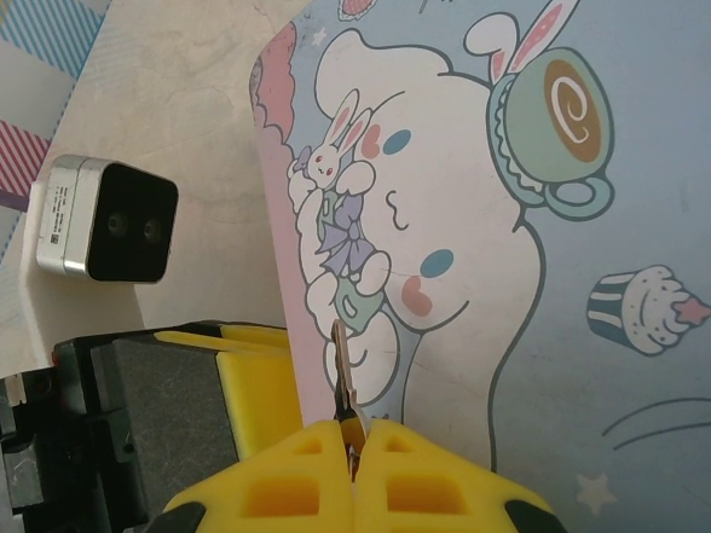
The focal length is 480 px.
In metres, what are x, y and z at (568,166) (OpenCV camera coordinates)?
(0.042, -0.020, 0.094)

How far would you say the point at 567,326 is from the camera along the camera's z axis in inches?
3.46

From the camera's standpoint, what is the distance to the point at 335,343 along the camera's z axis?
112 millimetres

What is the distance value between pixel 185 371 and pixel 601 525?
3.98 inches

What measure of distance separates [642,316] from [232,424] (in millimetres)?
97

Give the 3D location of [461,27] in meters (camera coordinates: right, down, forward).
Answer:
(0.025, -0.058, 0.115)

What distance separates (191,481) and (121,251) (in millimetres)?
87

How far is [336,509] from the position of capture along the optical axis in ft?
0.203

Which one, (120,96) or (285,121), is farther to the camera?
(120,96)

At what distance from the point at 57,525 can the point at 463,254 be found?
137 mm

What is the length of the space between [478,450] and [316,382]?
1.79 inches

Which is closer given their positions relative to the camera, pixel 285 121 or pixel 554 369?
pixel 554 369

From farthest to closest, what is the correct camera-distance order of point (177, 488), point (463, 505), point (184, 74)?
point (184, 74)
point (177, 488)
point (463, 505)

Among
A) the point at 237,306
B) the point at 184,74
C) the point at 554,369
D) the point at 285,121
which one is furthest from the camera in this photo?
the point at 184,74

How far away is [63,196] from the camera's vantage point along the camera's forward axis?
15.9 centimetres

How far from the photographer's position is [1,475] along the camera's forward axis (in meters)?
0.129

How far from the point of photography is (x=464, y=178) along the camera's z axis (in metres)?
0.106

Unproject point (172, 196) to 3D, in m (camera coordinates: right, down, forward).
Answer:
(-0.074, -0.028, 0.190)

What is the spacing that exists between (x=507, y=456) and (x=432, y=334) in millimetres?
28

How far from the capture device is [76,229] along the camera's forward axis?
0.157 meters

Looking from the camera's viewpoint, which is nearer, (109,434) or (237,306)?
(109,434)

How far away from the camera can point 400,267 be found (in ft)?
0.366

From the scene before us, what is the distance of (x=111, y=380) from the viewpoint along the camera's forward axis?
0.139 metres
